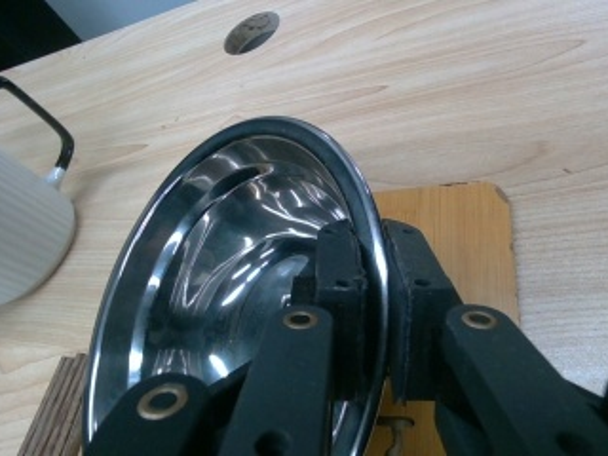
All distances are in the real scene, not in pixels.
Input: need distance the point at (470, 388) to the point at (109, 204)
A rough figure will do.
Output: 0.28 m.
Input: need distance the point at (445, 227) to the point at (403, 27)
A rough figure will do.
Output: 0.15 m.
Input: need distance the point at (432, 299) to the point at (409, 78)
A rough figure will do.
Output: 0.18 m.
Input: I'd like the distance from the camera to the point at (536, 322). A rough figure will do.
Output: 0.14 m.
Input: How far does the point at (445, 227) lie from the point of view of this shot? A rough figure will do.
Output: 0.17 m.
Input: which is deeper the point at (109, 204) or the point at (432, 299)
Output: The point at (109, 204).
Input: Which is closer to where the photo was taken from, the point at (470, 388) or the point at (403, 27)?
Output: The point at (470, 388).
